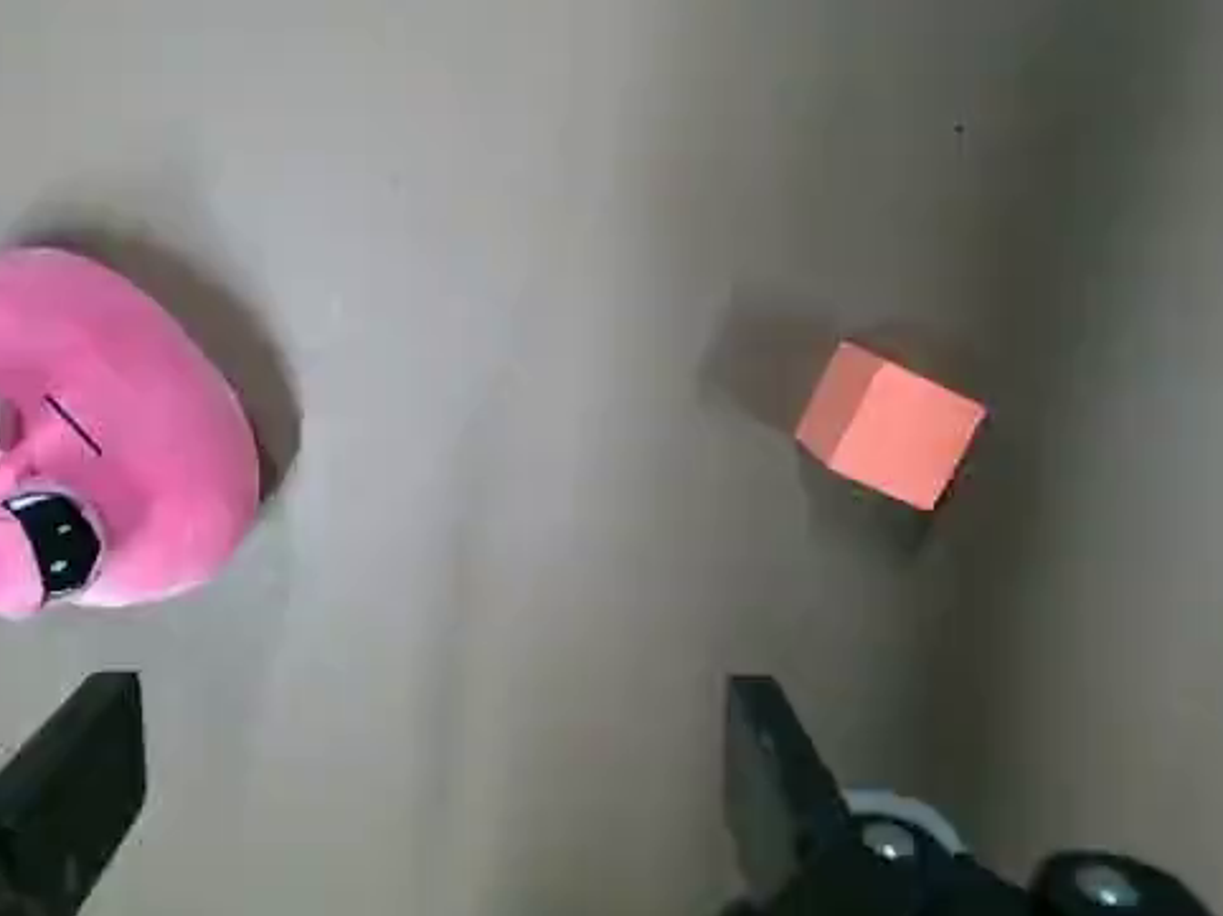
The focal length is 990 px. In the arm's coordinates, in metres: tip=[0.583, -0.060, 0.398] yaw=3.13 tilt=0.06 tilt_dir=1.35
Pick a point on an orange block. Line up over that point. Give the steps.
Orange block: at (879, 422)
Spot straight below the gripper: (497, 329)
Gap right in the picture ≈ 0.193 m
Gap up in the picture ≈ -0.039 m
Picture right, in the arm's axes = (cos(yaw), sin(yaw)) = (cos(3.13), sin(3.13)) = (-1.000, 0.012)
Picture up, in the arm's axes = (-sin(yaw), cos(yaw)) = (-0.012, -1.000)
Move = gap right × picture right + gap up × picture up = 0.193 × (-1.000, 0.012) + (-0.039) × (-0.012, -1.000) = (-0.193, 0.041) m
New position = tip + move = (0.583, -0.060) + (-0.193, 0.041) = (0.390, -0.019) m
Distance to move = √((-0.193)² + 0.041²) = 0.197 m
Already lined up (within 0.02 m)? 0.197 ≥ 0.02, so no
